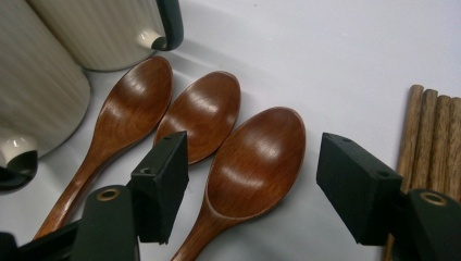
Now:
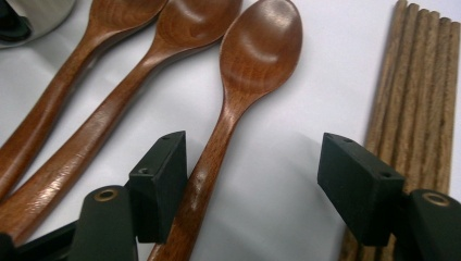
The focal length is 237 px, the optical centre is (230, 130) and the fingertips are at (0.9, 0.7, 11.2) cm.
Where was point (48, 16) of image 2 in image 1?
[59, 135]
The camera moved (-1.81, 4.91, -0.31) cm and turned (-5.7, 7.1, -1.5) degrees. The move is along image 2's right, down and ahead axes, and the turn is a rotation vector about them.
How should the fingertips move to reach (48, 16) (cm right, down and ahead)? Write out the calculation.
Match in image 1: (59, 135)
Lens distortion: small
Corrected for the turn = (59, 135) rotated by (5.7, -7.1, 1.5) degrees = (9, 105)
Shift in y = 105 − 16 = 89 px
Pixels from centre = 105 − 130 = -25 px
Depth = (focal length × move down − pixels from centre × move ahead) / shift = (237 × 4.91 − (-25) × (-0.31)) / 89 = (1163.67 − 7.75) / 89 = 1155.92 / 89 = 13.0 cm
Right of the camera = (x − centre x) × depth / focal length = (48 − 230) × 13.0 / 237 = -10.0 cm
Down from the camera = (y − centre y) × depth / focal length = (16 − 130) × 13.0 / 237 = -6.3 cm
From the fingertips = (right, down, depth) − fingertips = (-10.0, -6.3, 13.0) − (0.9, 0.7, 11.2) = (-10.9, -7.0, 1.8) cm
Between the fingers? no
